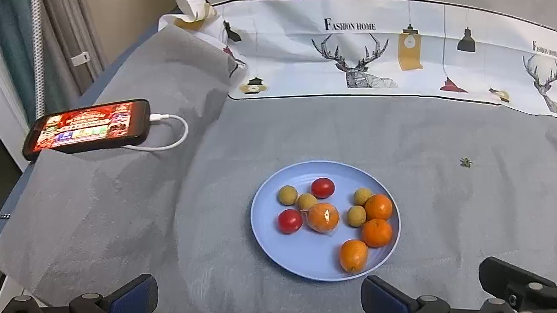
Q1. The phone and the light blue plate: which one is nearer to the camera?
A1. the phone

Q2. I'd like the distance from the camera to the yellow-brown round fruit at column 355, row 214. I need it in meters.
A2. 0.400 m

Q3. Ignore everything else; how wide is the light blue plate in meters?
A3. 0.198 m

